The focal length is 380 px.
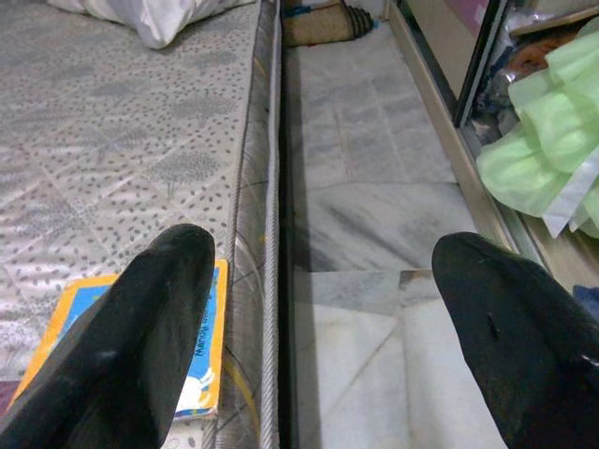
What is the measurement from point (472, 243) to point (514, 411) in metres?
0.036

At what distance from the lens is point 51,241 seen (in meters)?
0.469

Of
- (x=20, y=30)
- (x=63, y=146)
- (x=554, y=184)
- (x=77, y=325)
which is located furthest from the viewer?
(x=20, y=30)

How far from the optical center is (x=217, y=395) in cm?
31.5

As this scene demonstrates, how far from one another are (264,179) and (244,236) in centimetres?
12.8

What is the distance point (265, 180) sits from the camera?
0.571 meters

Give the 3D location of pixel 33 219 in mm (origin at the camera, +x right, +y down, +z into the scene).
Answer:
(-352, -9, 494)

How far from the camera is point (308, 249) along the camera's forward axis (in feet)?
3.062

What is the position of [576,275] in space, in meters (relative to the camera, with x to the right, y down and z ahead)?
(0.548, 0.098, 0.750)

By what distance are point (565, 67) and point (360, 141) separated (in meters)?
0.600

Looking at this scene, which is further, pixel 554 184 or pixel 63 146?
pixel 554 184

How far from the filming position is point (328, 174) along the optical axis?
108.4 cm

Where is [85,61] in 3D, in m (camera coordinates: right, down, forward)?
(-0.441, -0.338, 0.768)

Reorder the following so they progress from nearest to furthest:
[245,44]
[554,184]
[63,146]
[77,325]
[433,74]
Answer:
[77,325]
[63,146]
[554,184]
[245,44]
[433,74]

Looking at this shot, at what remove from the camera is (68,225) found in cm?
48.3

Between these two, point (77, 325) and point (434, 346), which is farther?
point (434, 346)

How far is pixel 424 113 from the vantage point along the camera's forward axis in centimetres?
123.2

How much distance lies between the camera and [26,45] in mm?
842

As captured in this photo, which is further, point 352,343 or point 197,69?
point 352,343

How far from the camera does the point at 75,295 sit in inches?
16.22

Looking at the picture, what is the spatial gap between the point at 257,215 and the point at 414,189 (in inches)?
25.20

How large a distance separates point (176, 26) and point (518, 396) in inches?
33.75
